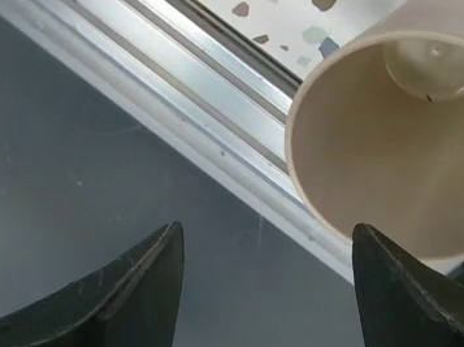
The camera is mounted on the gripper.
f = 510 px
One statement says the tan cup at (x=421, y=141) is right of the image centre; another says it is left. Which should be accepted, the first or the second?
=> The first
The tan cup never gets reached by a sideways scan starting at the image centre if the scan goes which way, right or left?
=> Left
